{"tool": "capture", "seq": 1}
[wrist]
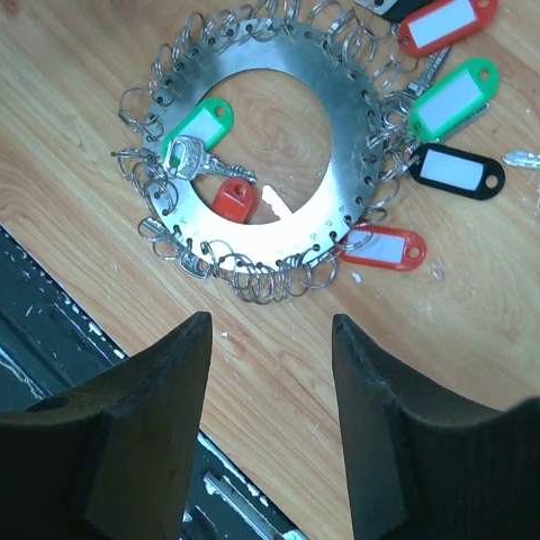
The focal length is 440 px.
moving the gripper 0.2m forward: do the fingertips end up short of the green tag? nope
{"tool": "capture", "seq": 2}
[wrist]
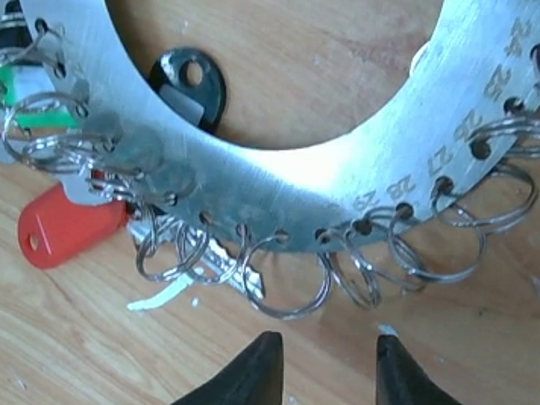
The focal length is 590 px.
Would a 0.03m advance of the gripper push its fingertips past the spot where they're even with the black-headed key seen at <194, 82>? nope
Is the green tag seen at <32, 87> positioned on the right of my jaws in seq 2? nope
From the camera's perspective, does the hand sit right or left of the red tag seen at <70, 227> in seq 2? right
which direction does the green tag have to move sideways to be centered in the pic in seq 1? left
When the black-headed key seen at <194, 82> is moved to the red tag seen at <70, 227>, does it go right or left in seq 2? left
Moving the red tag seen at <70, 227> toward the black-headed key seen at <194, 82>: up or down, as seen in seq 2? up
